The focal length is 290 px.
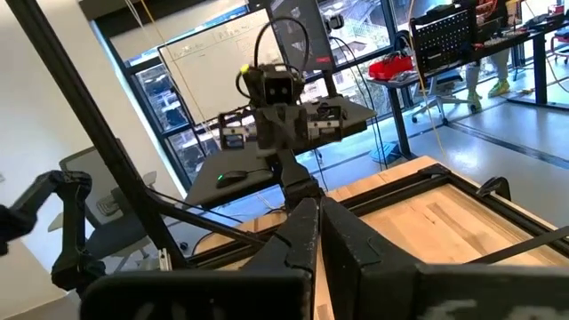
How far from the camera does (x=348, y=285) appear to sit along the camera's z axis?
0.068m

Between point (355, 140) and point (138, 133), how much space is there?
2.597 m

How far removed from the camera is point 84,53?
295.4cm

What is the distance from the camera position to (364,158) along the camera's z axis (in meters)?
3.123

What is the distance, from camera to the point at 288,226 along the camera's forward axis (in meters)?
0.078

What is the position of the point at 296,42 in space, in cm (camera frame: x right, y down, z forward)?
(2.4, -49.0, 119.4)

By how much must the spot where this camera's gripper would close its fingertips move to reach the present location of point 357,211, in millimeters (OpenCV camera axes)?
(164, 113, 646)

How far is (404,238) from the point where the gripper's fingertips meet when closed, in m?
0.582

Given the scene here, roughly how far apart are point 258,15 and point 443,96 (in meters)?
2.296

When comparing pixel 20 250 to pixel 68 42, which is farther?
pixel 68 42

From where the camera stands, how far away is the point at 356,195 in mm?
819

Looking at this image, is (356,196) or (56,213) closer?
(356,196)

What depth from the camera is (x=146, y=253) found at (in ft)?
7.608

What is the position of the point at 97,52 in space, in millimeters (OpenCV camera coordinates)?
(-2047, -1148, 3028)

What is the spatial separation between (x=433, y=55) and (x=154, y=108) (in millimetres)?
3002

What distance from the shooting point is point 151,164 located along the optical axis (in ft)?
11.094

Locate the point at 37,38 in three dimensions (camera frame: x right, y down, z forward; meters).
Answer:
(-0.468, -0.225, 0.530)

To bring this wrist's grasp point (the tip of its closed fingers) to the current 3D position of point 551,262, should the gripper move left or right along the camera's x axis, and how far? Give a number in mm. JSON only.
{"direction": "right", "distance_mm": 402}

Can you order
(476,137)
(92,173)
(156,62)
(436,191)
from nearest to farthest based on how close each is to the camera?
(436,191) → (92,173) → (476,137) → (156,62)

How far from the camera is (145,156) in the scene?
10.960 ft

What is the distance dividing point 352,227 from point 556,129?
10.873ft

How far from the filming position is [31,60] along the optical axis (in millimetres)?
2461

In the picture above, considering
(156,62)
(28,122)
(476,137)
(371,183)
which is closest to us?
(371,183)

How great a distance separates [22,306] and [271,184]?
278.8 centimetres

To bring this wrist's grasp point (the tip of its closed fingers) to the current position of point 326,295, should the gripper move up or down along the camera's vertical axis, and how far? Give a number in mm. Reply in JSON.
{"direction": "down", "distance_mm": 242}

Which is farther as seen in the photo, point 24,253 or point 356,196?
point 24,253

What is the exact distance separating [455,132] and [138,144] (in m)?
3.506
